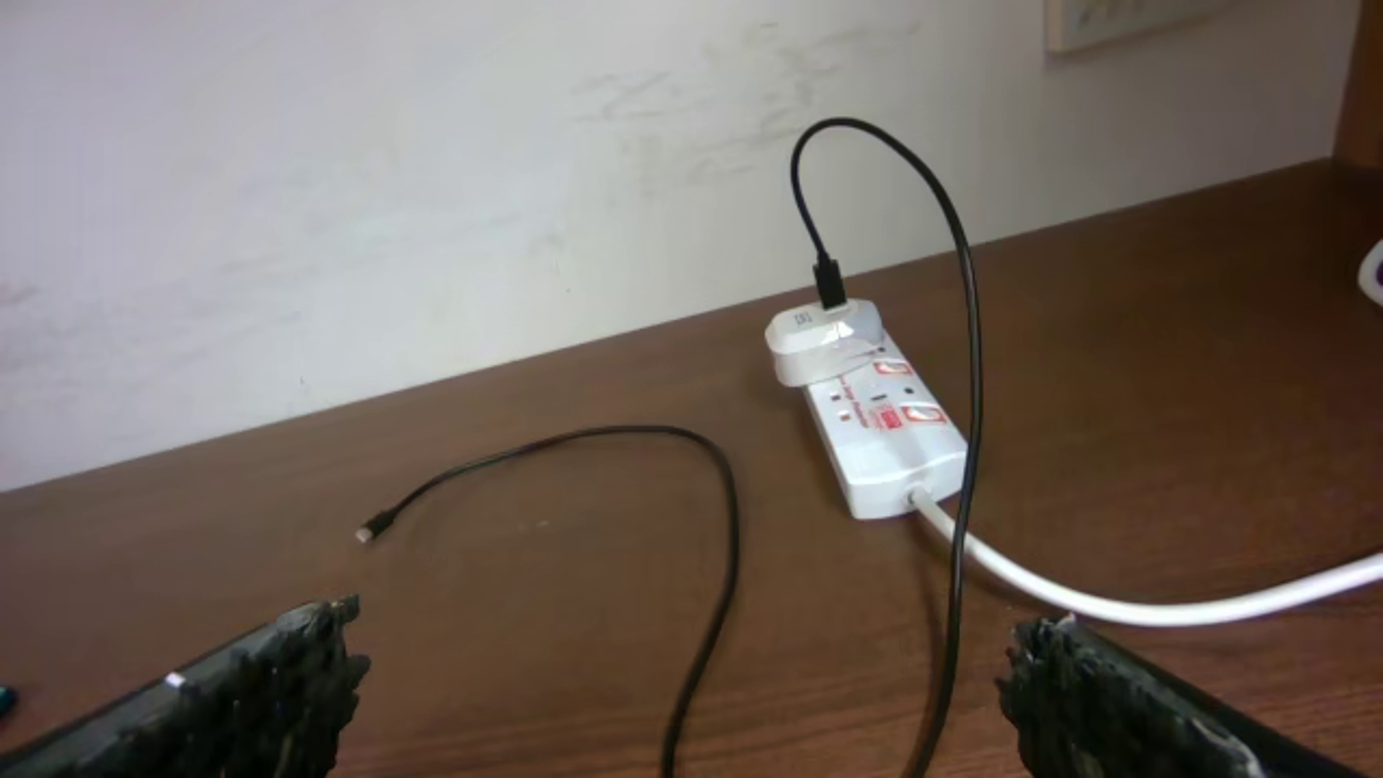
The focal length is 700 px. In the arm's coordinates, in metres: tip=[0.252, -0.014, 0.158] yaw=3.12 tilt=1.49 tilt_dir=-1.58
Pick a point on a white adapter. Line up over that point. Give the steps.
White adapter: pixel (811, 344)
Spot straight below the gripper: below the picture
Error right in the picture ≈ 0.044 m
Error up in the picture ≈ 0.312 m
Picture right, in the arm's axes = (cos(yaw), sin(yaw)) = (cos(3.12), sin(3.12)) = (-1.000, 0.022)
Picture up, in the arm's axes = (-sin(yaw), cos(yaw)) = (-0.022, -1.000)
Move = error right × picture right + error up × picture up = 0.044 × (-1.000, 0.022) + 0.312 × (-0.022, -1.000) = (-0.051, -0.311) m
Target = tip + move = (0.252, -0.014) + (-0.051, -0.311) = (0.201, -0.325) m
Distance to move = √((-0.051)² + (-0.311)²) = 0.315 m
Lined up to begin with (within 0.02 m)? 0.315 ≥ 0.02, so no
